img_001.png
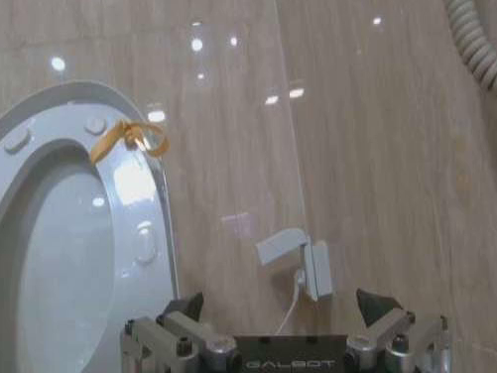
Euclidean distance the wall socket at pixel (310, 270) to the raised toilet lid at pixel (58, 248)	0.48 meters
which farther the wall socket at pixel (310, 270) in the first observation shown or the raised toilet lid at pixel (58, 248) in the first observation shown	The wall socket
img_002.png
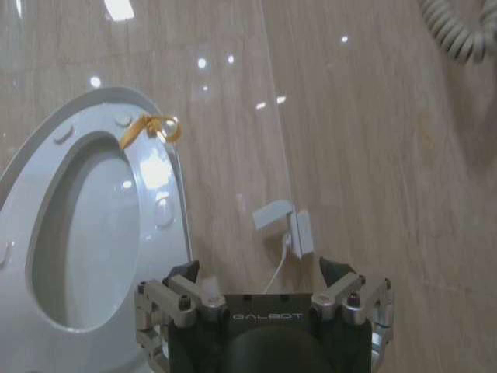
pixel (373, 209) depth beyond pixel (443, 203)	0.12 meters
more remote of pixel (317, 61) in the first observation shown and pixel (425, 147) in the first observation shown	Pixel (317, 61) in the first observation shown
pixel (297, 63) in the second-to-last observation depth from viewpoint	0.76 meters
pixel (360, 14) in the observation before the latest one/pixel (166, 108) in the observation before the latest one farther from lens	Pixel (166, 108) in the observation before the latest one
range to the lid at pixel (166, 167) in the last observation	0.49 meters
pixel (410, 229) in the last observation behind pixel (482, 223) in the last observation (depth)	0.08 meters
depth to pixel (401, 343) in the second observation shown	0.32 meters
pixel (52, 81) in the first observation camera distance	0.86 meters
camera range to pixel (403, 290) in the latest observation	0.31 meters
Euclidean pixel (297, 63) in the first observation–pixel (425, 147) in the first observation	0.51 meters
